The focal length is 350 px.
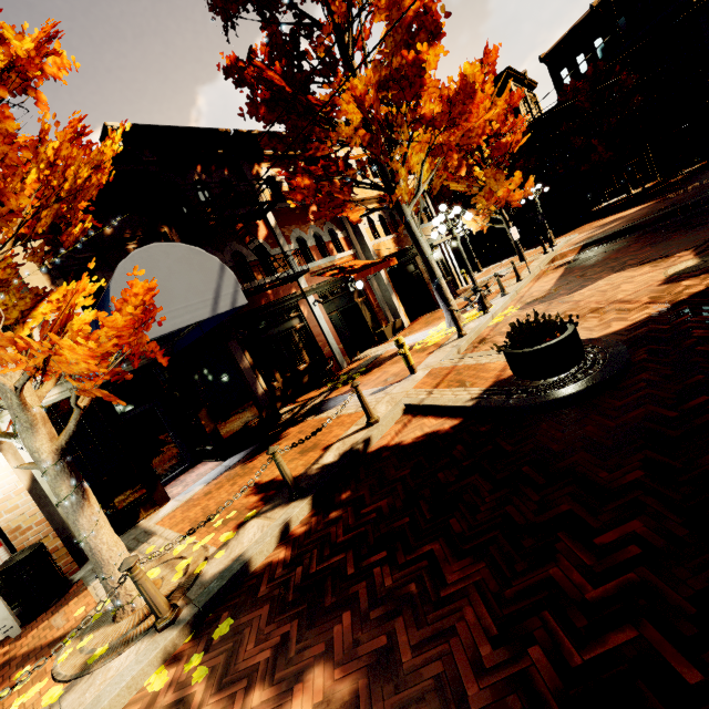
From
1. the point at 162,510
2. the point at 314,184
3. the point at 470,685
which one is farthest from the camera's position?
the point at 314,184

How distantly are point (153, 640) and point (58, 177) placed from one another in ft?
17.9

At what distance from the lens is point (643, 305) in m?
6.41

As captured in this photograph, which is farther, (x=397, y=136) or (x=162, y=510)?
(x=397, y=136)

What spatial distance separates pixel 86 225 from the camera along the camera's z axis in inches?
226

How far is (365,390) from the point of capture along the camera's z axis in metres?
9.17

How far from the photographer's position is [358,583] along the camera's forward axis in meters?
3.31

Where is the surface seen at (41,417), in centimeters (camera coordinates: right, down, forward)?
(-368, 74, 417)

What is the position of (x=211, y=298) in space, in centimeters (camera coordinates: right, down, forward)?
(-227, -89, 561)

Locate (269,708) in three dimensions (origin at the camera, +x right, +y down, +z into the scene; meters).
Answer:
(-0.62, 2.57, 2.57)

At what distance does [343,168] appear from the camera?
12.3m

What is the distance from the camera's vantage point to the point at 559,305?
29.0ft

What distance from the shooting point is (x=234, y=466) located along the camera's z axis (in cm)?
823

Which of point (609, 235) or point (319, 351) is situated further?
point (609, 235)

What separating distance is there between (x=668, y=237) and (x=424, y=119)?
7.87 m

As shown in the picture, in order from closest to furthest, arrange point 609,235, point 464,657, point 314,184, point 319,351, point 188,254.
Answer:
point 464,657 → point 188,254 → point 314,184 → point 319,351 → point 609,235

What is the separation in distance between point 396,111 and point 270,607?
10.4 metres

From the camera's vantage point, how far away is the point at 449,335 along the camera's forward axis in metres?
10.7

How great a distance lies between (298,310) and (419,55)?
8276 millimetres

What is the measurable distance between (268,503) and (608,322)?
6.62 m

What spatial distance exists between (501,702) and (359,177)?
18028 millimetres

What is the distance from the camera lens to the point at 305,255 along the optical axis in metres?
14.3

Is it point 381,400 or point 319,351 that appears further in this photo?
point 319,351
